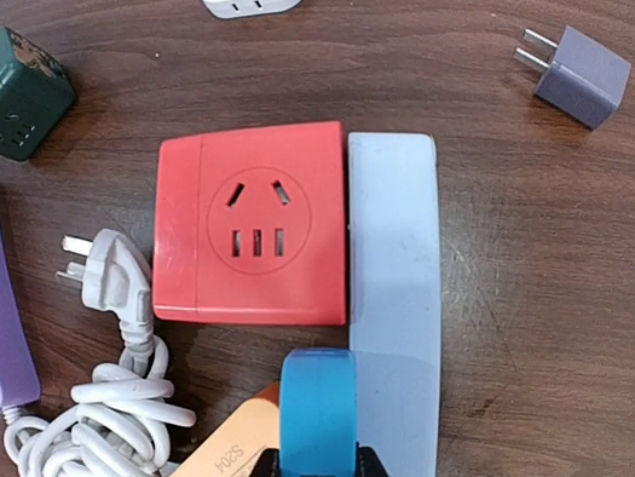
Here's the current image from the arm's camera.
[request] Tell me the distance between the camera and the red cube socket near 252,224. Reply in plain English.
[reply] Close to 11.5 cm.
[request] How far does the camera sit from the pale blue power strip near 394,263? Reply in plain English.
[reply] The depth is 12.4 cm.
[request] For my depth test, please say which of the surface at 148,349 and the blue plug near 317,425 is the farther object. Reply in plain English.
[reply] The surface at 148,349, it's more distant.
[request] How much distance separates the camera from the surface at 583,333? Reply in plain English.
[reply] That's 14.5 cm.
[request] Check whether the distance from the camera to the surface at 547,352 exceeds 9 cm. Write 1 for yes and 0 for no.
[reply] 1
